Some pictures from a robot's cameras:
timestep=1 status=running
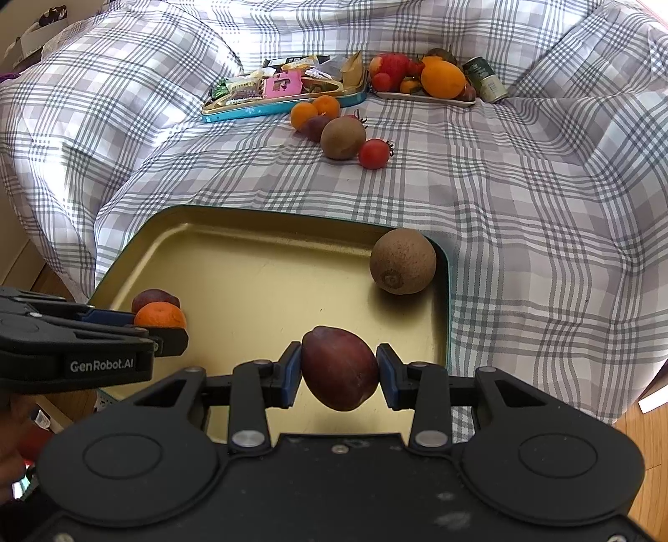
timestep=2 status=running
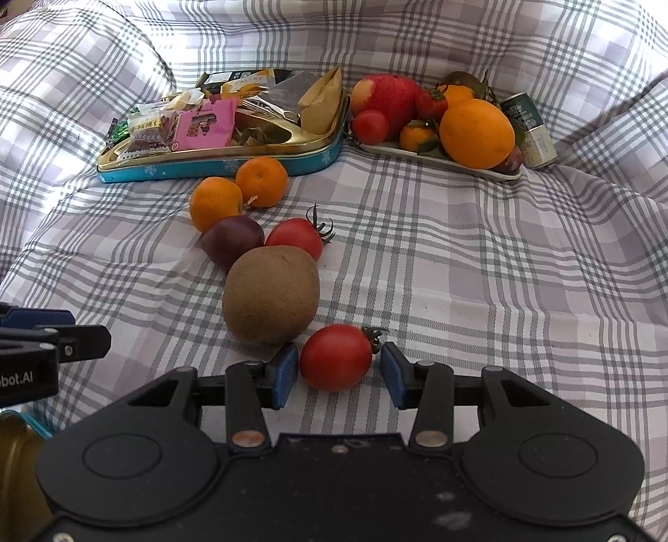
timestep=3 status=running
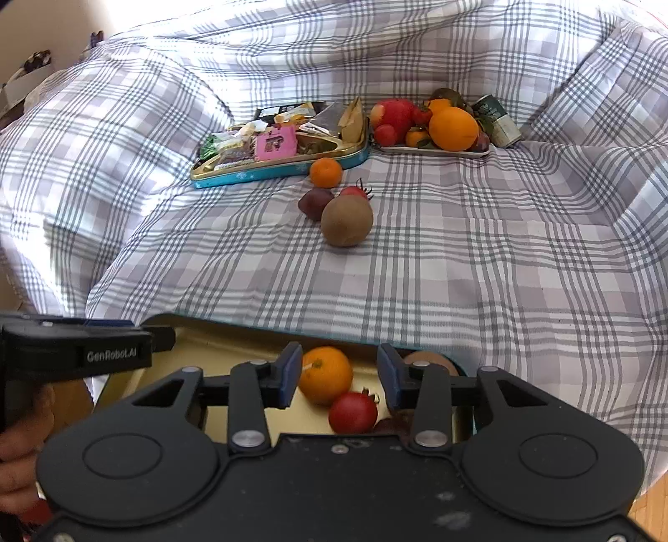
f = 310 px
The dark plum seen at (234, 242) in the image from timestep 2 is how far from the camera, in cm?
18.6

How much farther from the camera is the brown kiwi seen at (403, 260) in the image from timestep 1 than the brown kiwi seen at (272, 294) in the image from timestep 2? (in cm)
8.6

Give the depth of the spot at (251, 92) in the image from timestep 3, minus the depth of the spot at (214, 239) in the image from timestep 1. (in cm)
23.7

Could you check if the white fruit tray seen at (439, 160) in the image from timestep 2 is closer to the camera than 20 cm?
No.

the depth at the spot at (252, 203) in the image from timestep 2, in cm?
23.5

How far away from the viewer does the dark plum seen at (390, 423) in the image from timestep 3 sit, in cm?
20.0

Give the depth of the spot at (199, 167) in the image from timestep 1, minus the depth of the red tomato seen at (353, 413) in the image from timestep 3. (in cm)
18.3

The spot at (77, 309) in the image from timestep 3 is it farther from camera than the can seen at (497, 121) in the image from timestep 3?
No.

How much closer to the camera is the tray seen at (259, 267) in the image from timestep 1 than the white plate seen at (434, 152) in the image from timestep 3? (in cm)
14.1

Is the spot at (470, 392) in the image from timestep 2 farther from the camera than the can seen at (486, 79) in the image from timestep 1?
No.

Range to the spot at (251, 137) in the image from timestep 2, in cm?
27.2

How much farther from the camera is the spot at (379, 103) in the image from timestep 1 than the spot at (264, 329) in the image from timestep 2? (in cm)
30.4

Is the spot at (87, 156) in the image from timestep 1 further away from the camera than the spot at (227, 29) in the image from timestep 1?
No.

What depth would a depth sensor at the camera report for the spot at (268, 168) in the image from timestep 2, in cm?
22.9

